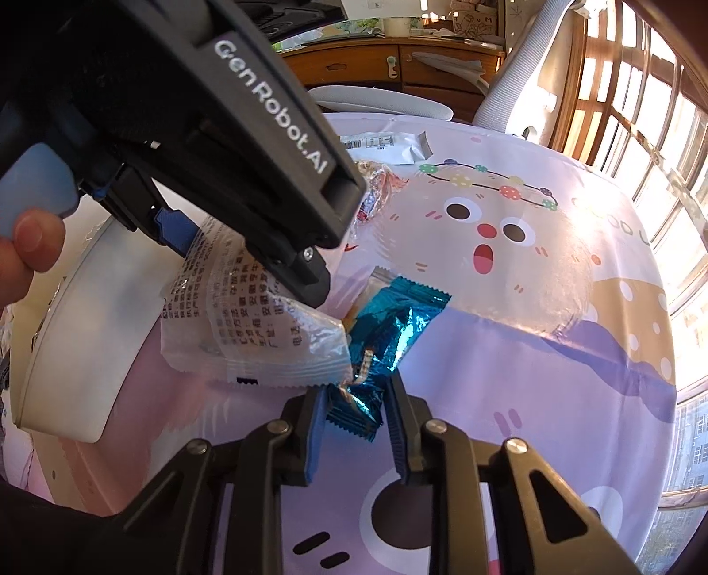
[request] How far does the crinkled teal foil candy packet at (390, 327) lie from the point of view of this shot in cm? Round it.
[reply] Approx. 11 centimeters
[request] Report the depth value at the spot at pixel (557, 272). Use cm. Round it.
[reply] Approx. 15 centimeters
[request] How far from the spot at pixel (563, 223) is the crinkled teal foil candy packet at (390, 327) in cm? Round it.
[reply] Approx. 19 centimeters
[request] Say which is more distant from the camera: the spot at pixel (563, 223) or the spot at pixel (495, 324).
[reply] The spot at pixel (563, 223)
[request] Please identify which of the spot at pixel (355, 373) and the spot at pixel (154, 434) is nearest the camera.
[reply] The spot at pixel (355, 373)
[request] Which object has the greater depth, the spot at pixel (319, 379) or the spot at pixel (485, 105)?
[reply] The spot at pixel (485, 105)
